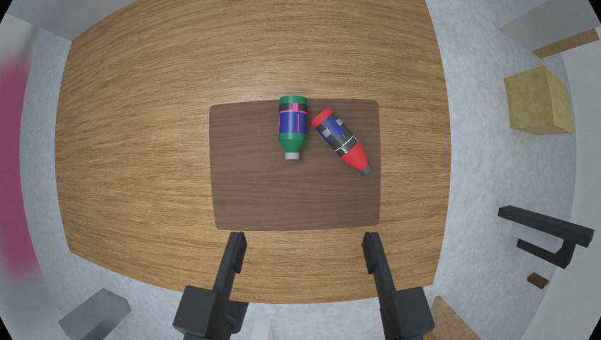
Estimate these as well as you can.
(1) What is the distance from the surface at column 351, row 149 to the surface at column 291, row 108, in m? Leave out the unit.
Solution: 0.144
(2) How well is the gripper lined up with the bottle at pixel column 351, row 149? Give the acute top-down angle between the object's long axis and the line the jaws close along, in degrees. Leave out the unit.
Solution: 49
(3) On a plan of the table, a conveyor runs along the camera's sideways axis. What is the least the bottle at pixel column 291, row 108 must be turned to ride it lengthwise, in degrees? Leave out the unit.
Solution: 89
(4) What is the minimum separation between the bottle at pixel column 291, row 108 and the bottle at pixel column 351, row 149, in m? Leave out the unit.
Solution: 0.008
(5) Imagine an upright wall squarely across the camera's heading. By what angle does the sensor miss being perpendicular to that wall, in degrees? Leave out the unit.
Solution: 4
